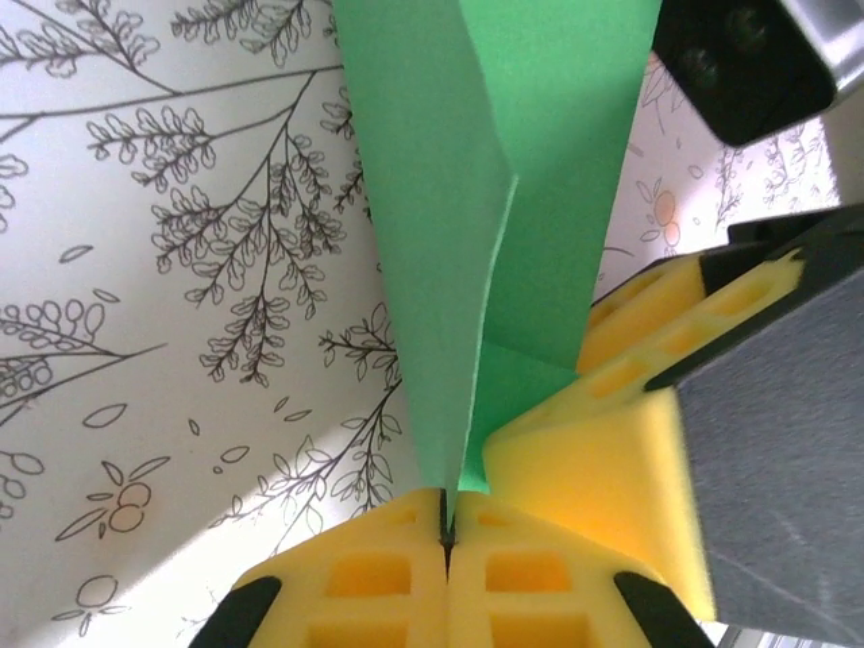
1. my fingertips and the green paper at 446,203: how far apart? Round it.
5 centimeters
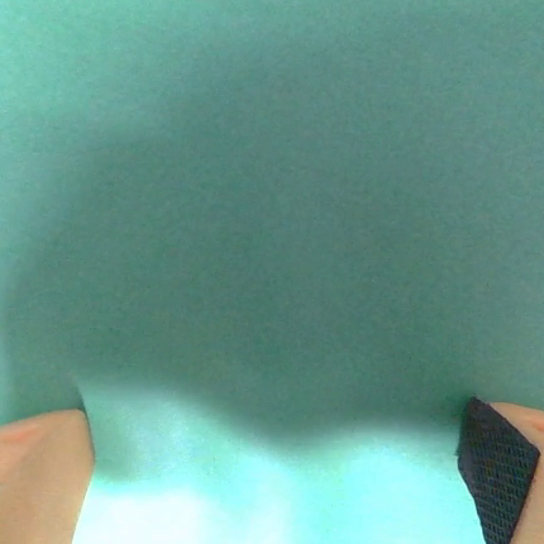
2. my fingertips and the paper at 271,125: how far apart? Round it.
6 centimeters
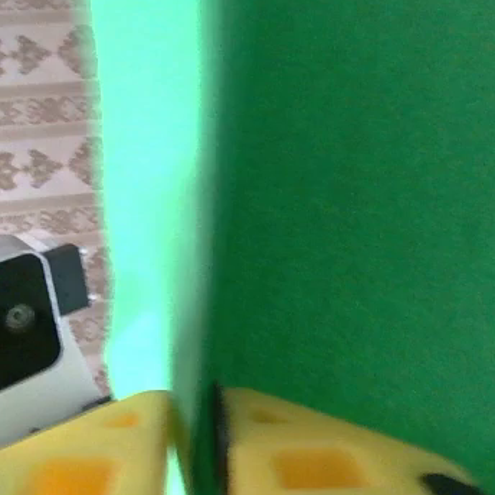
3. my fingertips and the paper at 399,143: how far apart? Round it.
7 centimeters
